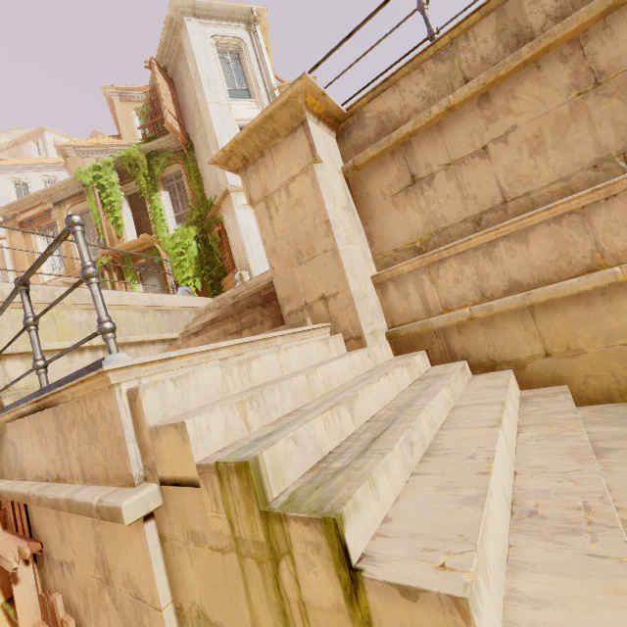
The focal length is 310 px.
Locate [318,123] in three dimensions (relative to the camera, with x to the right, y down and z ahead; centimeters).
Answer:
(6, -224, 371)

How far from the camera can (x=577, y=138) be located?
8.98 feet

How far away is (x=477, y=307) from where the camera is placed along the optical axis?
2980 mm

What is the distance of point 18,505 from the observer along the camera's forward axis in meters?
2.99

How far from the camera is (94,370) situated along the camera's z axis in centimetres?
185

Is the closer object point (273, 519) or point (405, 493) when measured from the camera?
point (273, 519)

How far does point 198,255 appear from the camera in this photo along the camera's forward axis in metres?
14.4

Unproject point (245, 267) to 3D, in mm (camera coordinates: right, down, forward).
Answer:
(-2637, -1764, 12141)

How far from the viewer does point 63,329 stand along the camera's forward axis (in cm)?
497

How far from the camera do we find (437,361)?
335 cm

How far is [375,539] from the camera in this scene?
1107 millimetres

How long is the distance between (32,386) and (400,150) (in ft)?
18.9

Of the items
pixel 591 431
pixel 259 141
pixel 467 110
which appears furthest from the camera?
pixel 259 141

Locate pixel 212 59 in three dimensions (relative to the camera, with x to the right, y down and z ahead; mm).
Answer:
(-4316, -10821, 13344)

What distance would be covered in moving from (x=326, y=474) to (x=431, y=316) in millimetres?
2421

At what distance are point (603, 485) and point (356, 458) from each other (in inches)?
42.6

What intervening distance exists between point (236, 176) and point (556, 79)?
457 inches

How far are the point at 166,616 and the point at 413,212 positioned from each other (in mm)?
3836

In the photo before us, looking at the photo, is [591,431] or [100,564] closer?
[100,564]

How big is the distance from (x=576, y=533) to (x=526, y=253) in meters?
2.36

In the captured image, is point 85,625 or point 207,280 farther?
point 207,280

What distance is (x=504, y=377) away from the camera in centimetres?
272

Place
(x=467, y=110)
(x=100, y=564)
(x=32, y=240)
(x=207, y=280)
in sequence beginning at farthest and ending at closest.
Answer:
(x=32, y=240)
(x=207, y=280)
(x=467, y=110)
(x=100, y=564)
